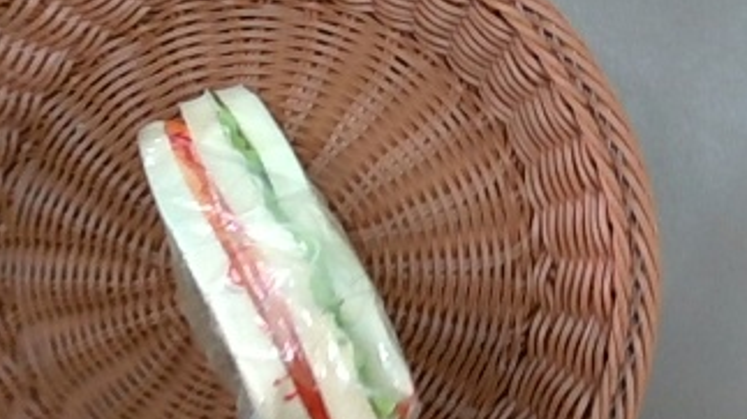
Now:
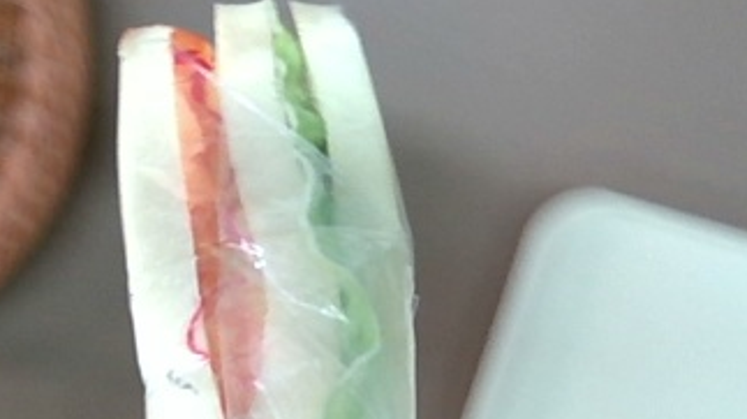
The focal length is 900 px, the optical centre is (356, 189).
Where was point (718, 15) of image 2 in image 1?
out of view
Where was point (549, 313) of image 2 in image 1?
out of view
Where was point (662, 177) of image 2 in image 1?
out of view
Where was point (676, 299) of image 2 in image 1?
out of view
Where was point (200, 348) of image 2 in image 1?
out of view
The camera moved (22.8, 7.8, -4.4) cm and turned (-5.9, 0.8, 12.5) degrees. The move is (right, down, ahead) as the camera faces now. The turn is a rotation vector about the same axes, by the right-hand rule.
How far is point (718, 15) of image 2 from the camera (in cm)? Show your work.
Match in image 1: out of view, so can't triangulate
Depth ~ 42.4 cm
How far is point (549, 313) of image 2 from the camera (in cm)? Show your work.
Match in image 1: out of view, so can't triangulate
Depth ~ 44.7 cm
